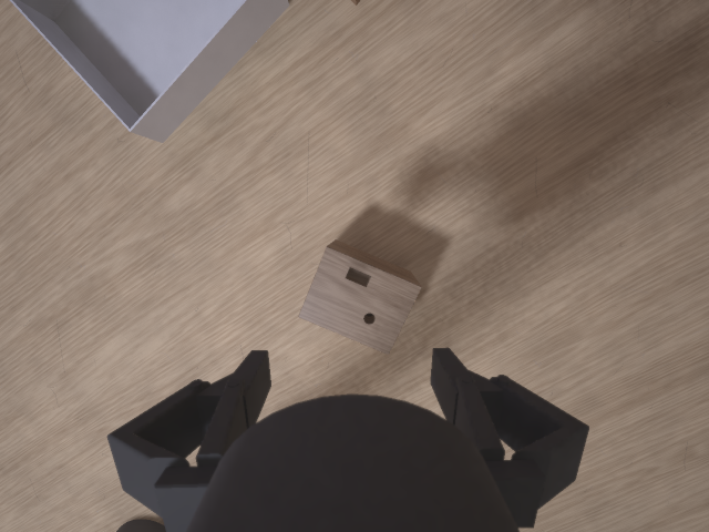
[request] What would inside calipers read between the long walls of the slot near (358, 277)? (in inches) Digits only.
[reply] 0.4
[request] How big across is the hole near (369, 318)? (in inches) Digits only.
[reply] 0.4
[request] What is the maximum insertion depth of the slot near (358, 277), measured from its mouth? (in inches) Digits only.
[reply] 0.4
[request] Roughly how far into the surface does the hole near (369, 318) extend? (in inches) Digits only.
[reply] 0.7
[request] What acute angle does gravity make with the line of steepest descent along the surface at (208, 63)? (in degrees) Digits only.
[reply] 0
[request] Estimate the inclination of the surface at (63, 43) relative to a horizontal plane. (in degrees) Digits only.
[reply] 90
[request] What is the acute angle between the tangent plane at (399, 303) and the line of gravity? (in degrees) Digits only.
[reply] 90
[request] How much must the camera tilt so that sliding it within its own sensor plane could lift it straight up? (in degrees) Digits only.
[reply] 79
